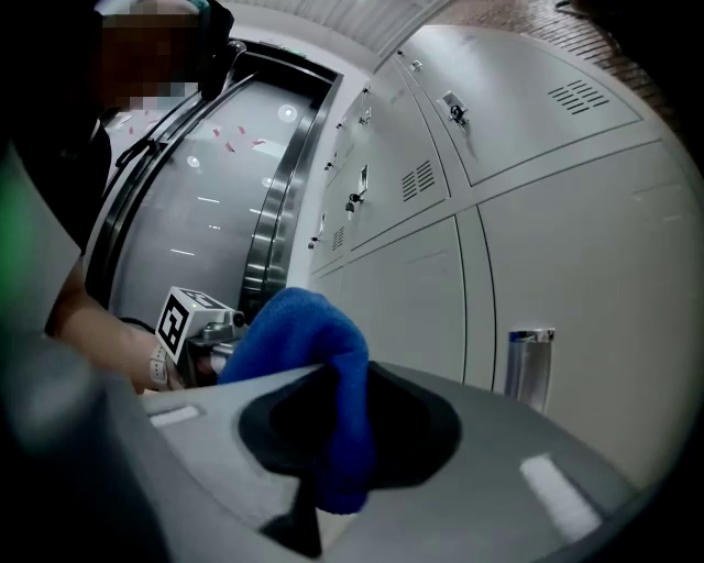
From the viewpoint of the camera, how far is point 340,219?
0.515 m

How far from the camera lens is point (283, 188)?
0.778 metres

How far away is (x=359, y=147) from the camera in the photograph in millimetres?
524

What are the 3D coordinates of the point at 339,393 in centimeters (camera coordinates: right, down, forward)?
(-0.8, 6.6, 8.7)

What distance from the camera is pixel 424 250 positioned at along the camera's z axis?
0.228m

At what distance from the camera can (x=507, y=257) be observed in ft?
0.434

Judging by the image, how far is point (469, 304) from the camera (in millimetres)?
161

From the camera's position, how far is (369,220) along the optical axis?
0.370 metres

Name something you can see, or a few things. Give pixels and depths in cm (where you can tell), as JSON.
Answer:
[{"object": "cloth", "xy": [350, 385], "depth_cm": 8.7}, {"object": "doors", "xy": [572, 264]}]

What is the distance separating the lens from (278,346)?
8.8 cm

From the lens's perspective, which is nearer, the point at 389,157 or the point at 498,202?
the point at 498,202

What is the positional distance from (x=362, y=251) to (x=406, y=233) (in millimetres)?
125

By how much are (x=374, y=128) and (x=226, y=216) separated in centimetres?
79.6

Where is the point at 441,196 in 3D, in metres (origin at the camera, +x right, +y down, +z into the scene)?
(0.131, -0.124, 0.213)

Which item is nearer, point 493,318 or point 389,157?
point 493,318

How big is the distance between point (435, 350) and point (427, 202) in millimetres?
215

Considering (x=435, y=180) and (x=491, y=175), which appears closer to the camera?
(x=491, y=175)

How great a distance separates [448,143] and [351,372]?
34.6cm
